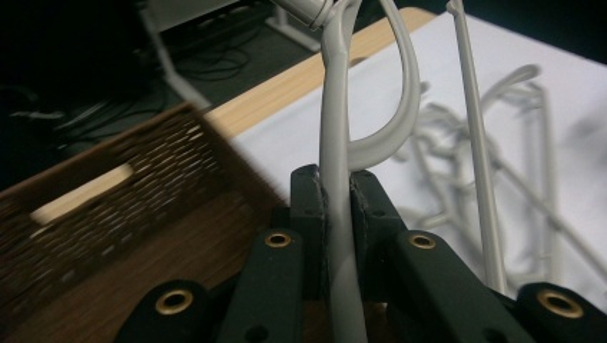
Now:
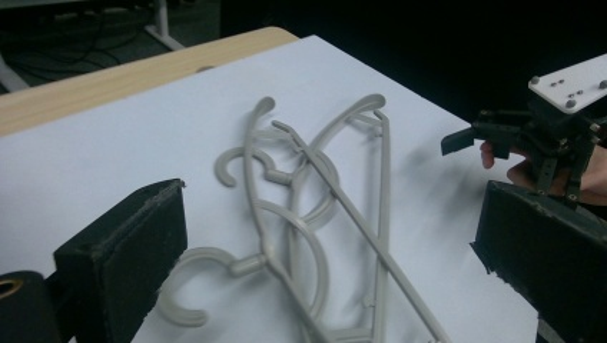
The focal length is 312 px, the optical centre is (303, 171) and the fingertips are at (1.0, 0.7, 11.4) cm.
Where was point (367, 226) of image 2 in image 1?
[532, 190]
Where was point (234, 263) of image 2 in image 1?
[423, 219]
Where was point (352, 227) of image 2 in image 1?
[515, 192]
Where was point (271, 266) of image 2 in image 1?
[453, 222]
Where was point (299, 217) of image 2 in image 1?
[467, 185]
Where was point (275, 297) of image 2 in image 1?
[457, 244]
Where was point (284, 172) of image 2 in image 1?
[445, 147]
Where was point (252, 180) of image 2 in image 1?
[422, 156]
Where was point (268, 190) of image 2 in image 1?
[435, 163]
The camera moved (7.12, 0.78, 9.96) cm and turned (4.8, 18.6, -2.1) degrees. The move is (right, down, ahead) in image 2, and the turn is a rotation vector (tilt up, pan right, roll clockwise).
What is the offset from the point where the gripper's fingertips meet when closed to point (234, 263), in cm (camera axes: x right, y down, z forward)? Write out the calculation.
In image 1: (423, 219)
Lens distortion: small
Corrected for the turn = (423, 219) rotated by (-4.8, -18.6, 2.1) degrees = (315, 245)
Disparity in x = 315 − 234 = 81 px
Pixels from centre = 315 − 303 = 12 px
Depth = (focal length × move right − pixels from centre × move ahead) ÷ disparity = (312 × 7.12 − 12 × 9.96) ÷ 81 = (2221.44 − 119.52) ÷ 81 = 2101.92 ÷ 81 = 25.9 cm
Right of the camera = (x − centre x) × depth ÷ focal length = (234 − 303) × 25.9 ÷ 312 = -5.7 cm
Down from the camera = (y − centre y) × depth ÷ focal length = (263 − 171) × 25.9 ÷ 312 = 7.6 cm
From the fingertips = (right, down, depth) − fingertips = (-5.7, 7.6, 25.9) − (1.0, 0.7, 11.4) = (-6.7, 6.9, 14.5) cm
Between the fingers? no
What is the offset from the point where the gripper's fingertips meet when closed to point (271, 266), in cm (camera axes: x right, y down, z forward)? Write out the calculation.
In image 1: (453, 222)
Lens distortion: small
Corrected for the turn = (453, 222) rotated by (-4.8, -18.6, 2.1) degrees = (341, 247)
Disparity in x = 341 − 271 = 70 px
Pixels from centre = 341 − 303 = 38 px
Depth = (focal length × move right − pixels from centre × move ahead) ÷ disparity = (312 × 7.12 − 38 × 9.96) ÷ 70 = (2221.44 − 378.48) ÷ 70 = 1842.96 ÷ 70 = 26.3 cm
Right of the camera = (x − centre x) × depth ÷ focal length = (271 − 303) × 26.3 ÷ 312 = -2.7 cm
Down from the camera = (y − centre y) × depth ÷ focal length = (266 − 171) × 26.3 ÷ 312 = 8.0 cm
From the fingertips = (right, down, depth) − fingertips = (-2.7, 8.0, 26.3) − (1.0, 0.7, 11.4) = (-3.7, 7.3, 14.9) cm
Between the fingers? no
